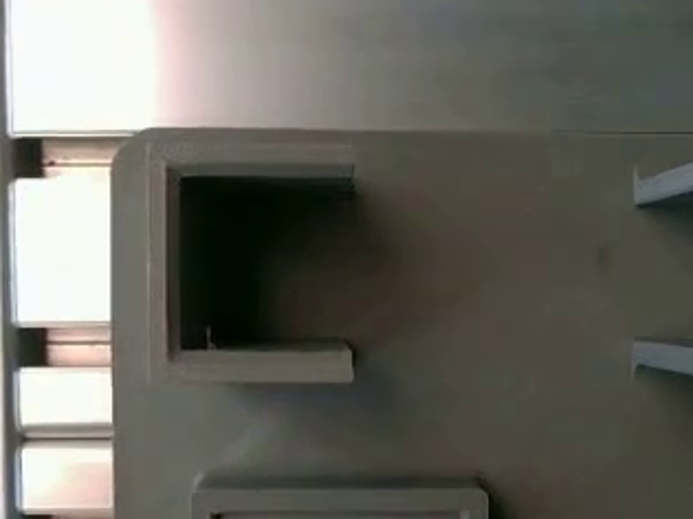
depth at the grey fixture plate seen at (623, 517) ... 18.0 centimetres.
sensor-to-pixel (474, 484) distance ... 17.3 centimetres.
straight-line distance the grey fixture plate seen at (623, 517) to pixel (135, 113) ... 13.3 centimetres.
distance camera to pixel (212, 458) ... 17.7 centimetres.
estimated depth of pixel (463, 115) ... 18.6 centimetres.
